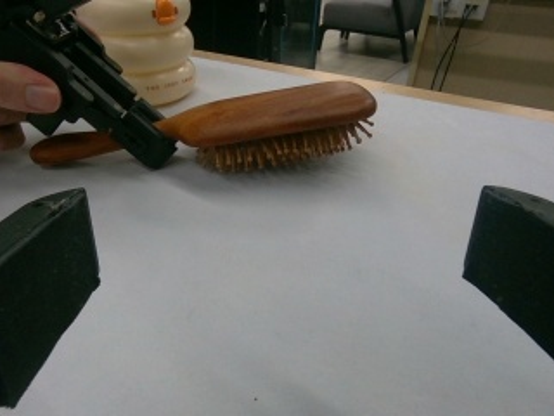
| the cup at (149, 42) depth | 32.7cm |
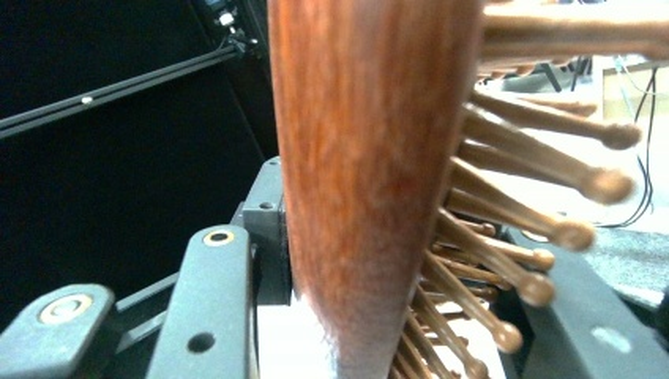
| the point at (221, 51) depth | 117.0cm |
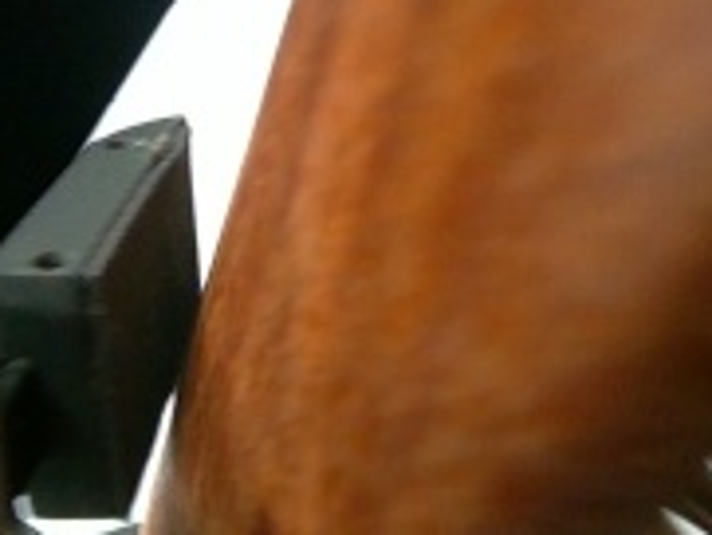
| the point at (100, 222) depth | 8.3cm |
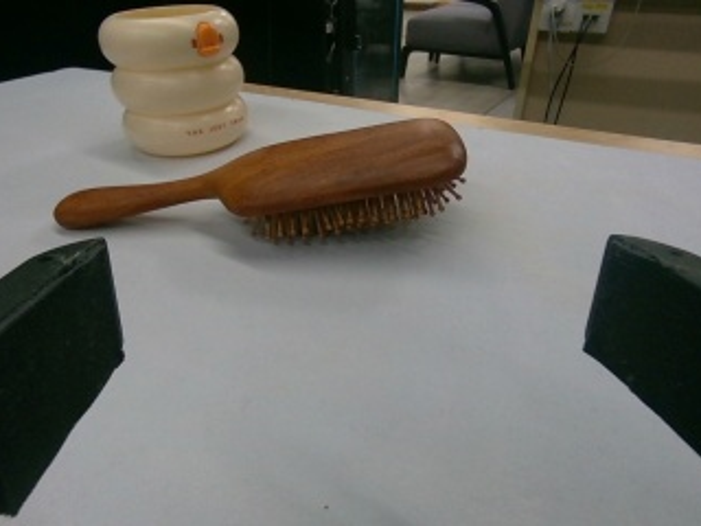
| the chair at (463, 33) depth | 302.7cm |
